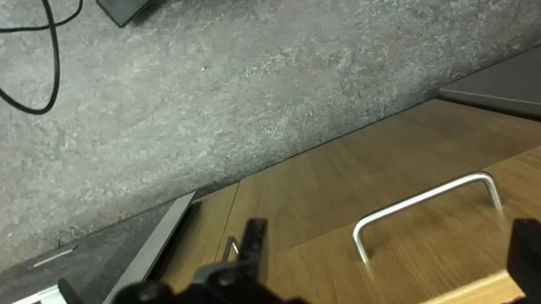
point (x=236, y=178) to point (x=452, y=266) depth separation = 32.8 inches.
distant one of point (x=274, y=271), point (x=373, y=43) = Point (x=373, y=43).
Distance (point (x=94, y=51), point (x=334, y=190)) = 27.0 inches.
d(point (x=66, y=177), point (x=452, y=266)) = 40.0 inches.
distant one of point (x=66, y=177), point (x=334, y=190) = Point (x=66, y=177).
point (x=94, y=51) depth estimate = 41.1 inches.
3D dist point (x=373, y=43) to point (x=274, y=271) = 31.5 inches.
